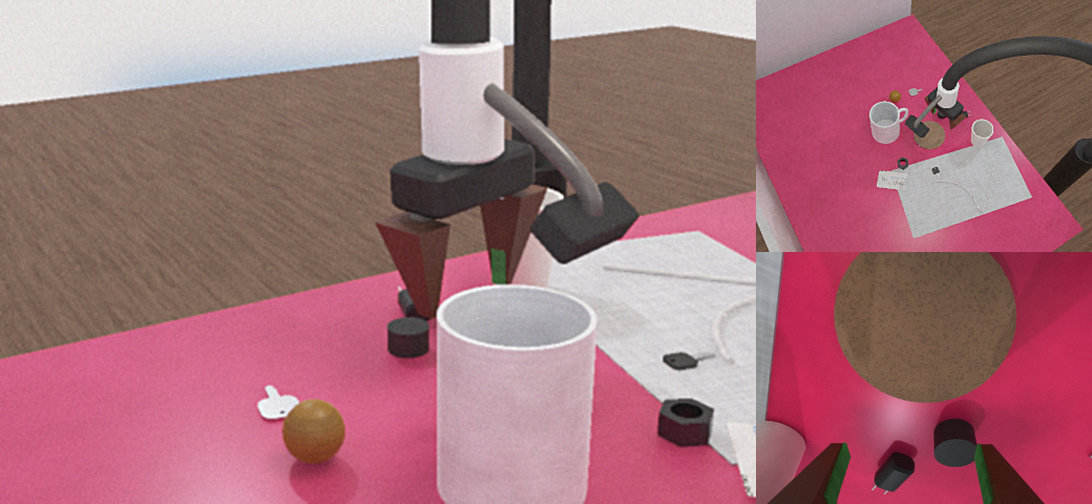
Question: Need the closer of the plug at pixel (x=893, y=472) and the spot at (x=1015, y=339) to the camera. Reply in plain English.
Answer: The spot at (x=1015, y=339) is nearer.

Question: which is deeper the coaster at pixel (x=925, y=322) or the cap at pixel (x=954, y=443)
Reply in plain English.
Answer: I'd go with the cap.

Question: What's the camera depth reading for the spot at (x=1027, y=360), in m? Reply in plain English.
Answer: It's 0.138 m away.

Question: Find how much deeper the spot at (x=1060, y=448) is than the spot at (x=943, y=397) in this image. (in m) Reply in plain English.
Answer: 0.032 m, approximately.

